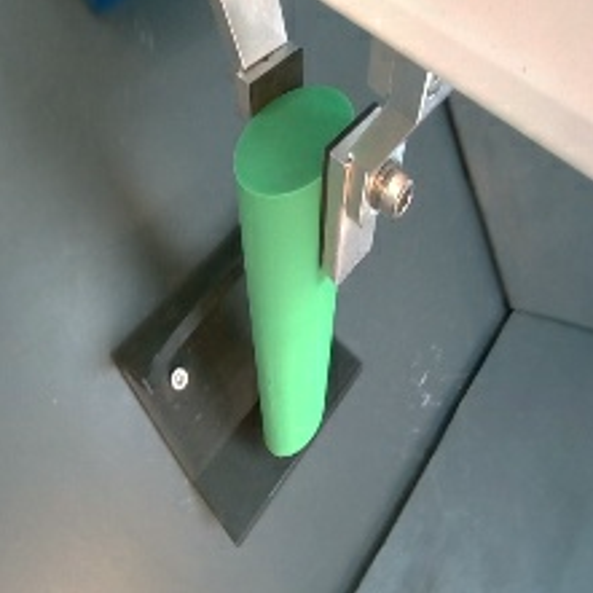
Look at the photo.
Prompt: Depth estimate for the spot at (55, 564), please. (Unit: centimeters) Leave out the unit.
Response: 21.8

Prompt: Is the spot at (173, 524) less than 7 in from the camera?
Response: No.

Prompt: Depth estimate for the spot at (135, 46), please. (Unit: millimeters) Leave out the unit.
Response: 239

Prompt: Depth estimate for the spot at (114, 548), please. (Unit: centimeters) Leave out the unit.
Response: 23.5

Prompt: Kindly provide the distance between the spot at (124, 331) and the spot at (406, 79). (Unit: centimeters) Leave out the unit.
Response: 19.0

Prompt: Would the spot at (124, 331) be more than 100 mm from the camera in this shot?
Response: Yes.

